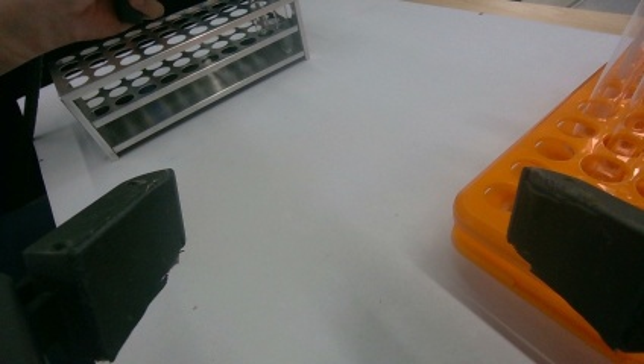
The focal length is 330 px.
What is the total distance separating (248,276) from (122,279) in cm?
14.5

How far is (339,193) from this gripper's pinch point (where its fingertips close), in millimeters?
127

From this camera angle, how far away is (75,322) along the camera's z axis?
0.058 metres

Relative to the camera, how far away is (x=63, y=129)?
1.246 feet

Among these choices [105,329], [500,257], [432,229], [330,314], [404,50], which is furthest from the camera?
[404,50]

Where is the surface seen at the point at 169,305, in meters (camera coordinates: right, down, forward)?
(-0.092, 0.075, 0.200)

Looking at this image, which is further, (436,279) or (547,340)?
(436,279)

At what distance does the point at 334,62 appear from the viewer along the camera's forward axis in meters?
0.378

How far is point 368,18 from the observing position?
45.1 cm

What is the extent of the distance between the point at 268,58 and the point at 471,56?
21.9 cm

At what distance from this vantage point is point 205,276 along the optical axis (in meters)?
0.210

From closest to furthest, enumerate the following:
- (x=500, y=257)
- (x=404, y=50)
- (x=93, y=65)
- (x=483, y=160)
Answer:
(x=500, y=257) < (x=483, y=160) < (x=93, y=65) < (x=404, y=50)

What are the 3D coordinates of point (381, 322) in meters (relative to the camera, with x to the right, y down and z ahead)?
(0.032, 0.073, 0.172)

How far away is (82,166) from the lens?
322 mm

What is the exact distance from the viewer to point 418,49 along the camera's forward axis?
14.52 inches

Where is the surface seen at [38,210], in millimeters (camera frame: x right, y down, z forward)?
(-305, 29, 353)

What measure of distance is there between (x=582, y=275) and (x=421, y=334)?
111 mm

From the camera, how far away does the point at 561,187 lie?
2.83 inches

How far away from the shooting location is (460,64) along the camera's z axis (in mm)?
332

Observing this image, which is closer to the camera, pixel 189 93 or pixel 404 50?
pixel 189 93

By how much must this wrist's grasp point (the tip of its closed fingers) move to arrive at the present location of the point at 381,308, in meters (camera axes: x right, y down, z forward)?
(0.024, 0.059, 0.064)

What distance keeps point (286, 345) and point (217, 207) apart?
120 millimetres

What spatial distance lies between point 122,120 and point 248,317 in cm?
24.1

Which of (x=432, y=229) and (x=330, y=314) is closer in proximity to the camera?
(x=330, y=314)

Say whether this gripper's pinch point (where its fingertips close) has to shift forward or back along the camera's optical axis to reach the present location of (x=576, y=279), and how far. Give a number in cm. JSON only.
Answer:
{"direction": "back", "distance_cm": 4.2}

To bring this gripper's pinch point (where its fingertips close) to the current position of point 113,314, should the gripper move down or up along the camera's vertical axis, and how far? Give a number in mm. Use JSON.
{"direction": "down", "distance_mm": 17}

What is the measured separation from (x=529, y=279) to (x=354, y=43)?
13.51 inches
